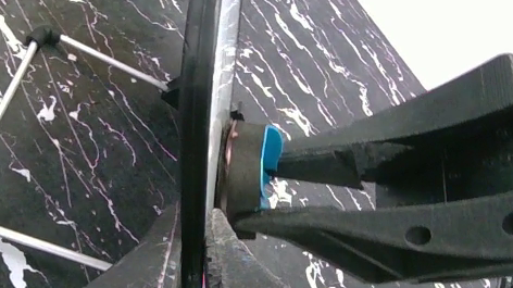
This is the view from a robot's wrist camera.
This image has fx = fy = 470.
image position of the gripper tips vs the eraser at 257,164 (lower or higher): lower
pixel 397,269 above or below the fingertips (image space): below
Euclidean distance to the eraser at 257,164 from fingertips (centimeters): 5.3
